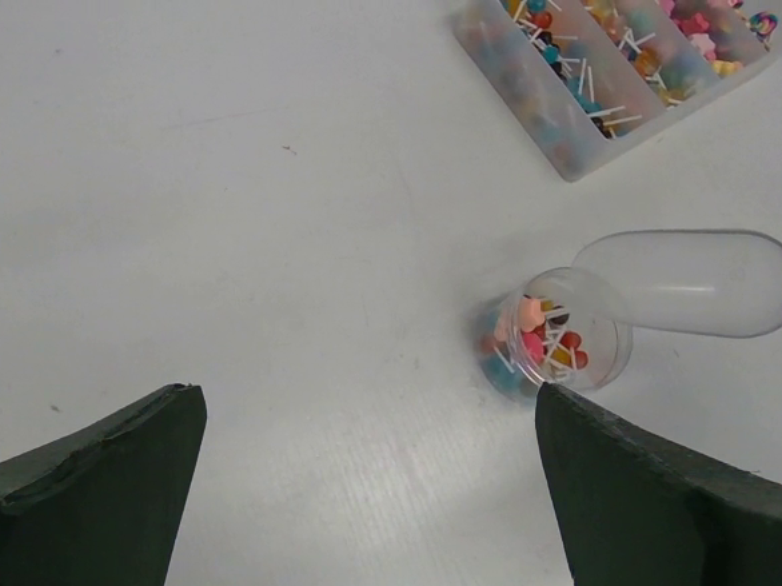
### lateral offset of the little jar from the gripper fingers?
Centering the tool tip on the little jar calls for a sideways translation of 11.3 cm to the right.

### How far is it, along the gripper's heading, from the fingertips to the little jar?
To be level with the little jar, the gripper must still advance 15.7 cm.

